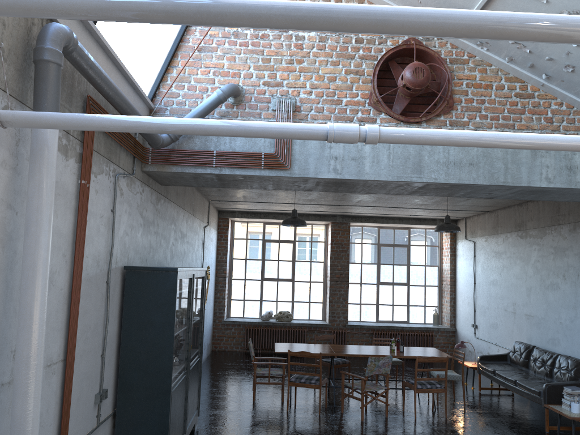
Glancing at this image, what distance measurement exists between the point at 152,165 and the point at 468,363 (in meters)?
8.14

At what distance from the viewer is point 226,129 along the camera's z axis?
2786 millimetres

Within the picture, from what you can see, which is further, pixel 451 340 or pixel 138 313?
pixel 451 340

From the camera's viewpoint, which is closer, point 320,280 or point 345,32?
point 345,32

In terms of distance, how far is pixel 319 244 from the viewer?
15085 millimetres

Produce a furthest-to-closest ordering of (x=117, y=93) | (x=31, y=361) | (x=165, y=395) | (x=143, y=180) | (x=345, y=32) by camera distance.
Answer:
(x=143, y=180) > (x=165, y=395) > (x=117, y=93) > (x=31, y=361) > (x=345, y=32)

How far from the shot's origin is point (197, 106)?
19.2 feet

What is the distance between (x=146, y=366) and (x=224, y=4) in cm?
449

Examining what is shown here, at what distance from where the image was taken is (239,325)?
46.0 feet

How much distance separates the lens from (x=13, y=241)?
3106 mm

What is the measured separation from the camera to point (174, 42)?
20.2ft

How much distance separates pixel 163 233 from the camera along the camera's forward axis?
7285mm

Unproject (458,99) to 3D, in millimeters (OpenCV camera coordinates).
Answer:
(2108, -1470, 6284)

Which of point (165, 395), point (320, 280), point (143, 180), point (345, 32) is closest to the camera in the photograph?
point (345, 32)

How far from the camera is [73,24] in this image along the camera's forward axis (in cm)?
380

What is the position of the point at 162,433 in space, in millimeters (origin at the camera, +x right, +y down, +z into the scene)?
(-1306, 2219, 5159)

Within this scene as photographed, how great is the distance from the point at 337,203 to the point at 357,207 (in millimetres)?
816

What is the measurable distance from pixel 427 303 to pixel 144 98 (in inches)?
457

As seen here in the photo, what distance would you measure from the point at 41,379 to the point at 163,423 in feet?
8.33

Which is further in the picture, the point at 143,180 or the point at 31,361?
the point at 143,180

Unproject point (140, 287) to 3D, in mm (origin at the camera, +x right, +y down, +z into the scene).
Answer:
(-1575, 738, 5300)

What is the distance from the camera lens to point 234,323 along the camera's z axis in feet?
45.7

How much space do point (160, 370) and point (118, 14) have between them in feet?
14.4
